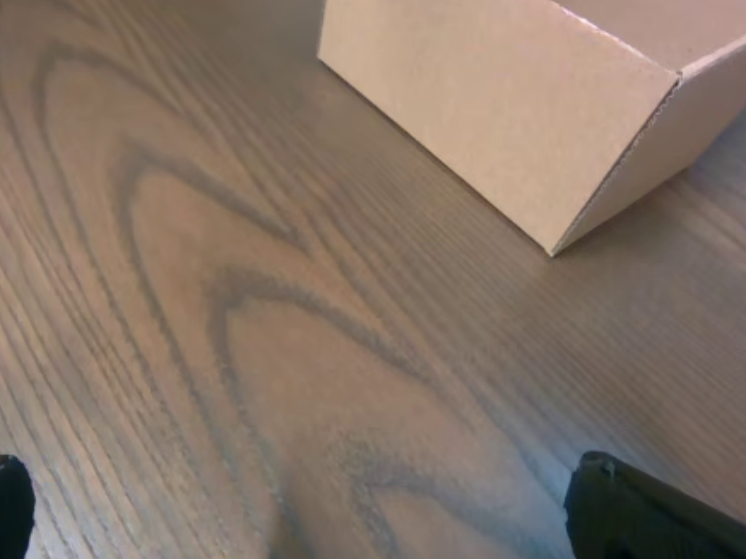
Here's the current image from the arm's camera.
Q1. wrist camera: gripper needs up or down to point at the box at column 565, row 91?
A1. up

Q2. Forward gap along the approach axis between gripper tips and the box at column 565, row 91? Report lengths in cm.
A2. 16.9 cm

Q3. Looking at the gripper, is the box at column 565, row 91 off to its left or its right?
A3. right

